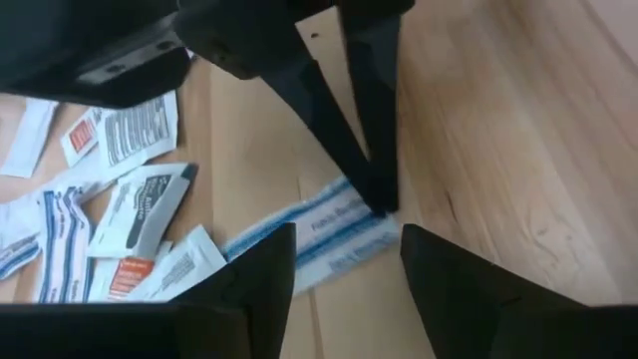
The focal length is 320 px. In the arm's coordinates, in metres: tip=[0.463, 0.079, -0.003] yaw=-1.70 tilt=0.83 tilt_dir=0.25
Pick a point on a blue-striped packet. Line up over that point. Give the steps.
Blue-striped packet: at (344, 234)
Where the gripper would land: (358, 240)
Offset right in the picture ≈ -0.005 m
Offset up in the picture ≈ 0.002 m
Picture right, in the arm's axes = (cos(yaw), sin(yaw)) = (cos(-1.70), sin(-1.70)) = (-0.129, -0.992)
Picture up, in the arm's axes = (-sin(yaw), cos(yaw)) = (0.992, -0.129)
Move = offset right · picture right + offset up · picture up = -0.005 · (-0.129, -0.992) + 0.002 · (0.992, -0.129) = (0.003, 0.005) m
New position = tip + move = (0.463, 0.079) + (0.003, 0.005) = (0.466, 0.084) m
Length of the move = √(0.003² + 0.005²) = 0.006 m
Already lined up (within 0.02 m)? 0.006 < 0.02, so yes
